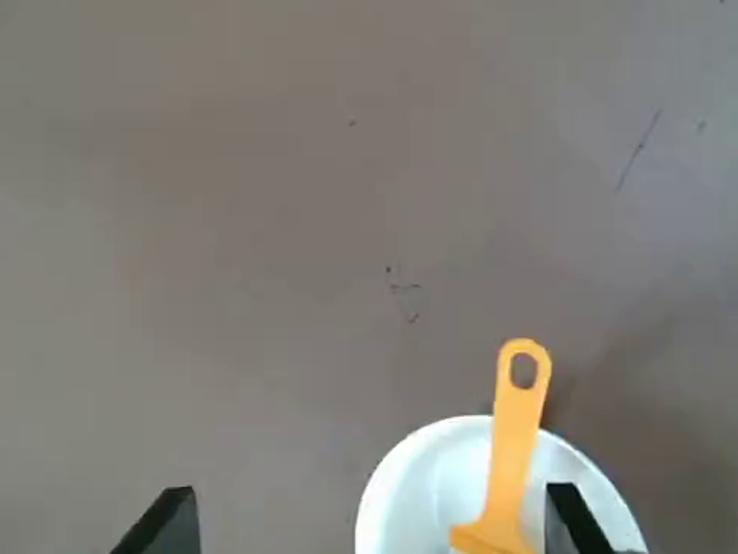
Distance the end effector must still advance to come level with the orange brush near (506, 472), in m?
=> About 0.08 meters.
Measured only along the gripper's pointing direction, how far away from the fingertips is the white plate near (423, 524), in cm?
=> About 11 centimeters.
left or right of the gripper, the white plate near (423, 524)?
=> Right.
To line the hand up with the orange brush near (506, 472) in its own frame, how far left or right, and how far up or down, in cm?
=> Right: 5 centimeters, down: 3 centimeters.
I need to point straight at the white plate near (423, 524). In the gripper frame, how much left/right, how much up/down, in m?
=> Right: 0.01 meters, down: 0.07 meters.
